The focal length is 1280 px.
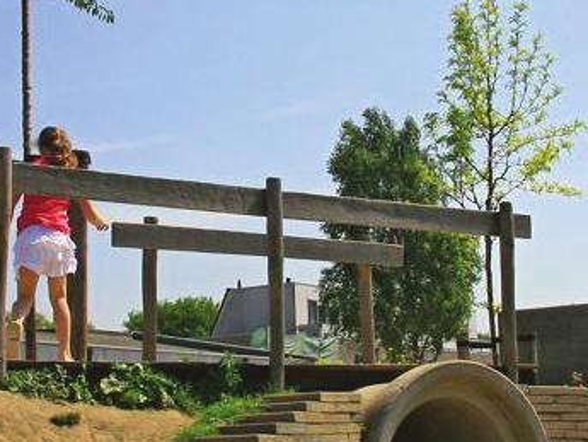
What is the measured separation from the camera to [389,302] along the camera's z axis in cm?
4260

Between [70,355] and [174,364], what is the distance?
3.07 feet

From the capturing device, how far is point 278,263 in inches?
373

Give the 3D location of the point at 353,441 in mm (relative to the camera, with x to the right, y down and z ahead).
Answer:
(404, 1500, 8755)

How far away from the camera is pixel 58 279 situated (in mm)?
9153

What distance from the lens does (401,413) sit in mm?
9084

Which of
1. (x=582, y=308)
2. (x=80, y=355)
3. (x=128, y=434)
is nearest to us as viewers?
(x=128, y=434)

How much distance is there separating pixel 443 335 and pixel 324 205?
110ft

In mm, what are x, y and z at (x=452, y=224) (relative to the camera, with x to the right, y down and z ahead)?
(1338, 30, 10995)

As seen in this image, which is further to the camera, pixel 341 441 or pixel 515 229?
pixel 515 229

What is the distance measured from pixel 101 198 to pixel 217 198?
1.03m

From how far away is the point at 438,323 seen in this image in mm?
42211

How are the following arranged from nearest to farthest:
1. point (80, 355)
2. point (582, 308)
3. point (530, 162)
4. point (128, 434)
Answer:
1. point (128, 434)
2. point (80, 355)
3. point (530, 162)
4. point (582, 308)

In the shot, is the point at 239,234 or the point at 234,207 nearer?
the point at 234,207

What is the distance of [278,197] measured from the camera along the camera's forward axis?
31.4ft

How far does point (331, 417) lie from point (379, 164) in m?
36.0

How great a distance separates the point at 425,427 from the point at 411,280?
3158 cm

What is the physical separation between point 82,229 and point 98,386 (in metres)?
1.98

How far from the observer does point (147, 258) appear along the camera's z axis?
442 inches

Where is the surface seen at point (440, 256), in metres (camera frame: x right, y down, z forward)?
(4.72, 1.16, 41.90)

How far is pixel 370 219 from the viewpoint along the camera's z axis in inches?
402

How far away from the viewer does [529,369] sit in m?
11.8

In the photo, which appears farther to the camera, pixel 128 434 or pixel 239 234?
pixel 239 234
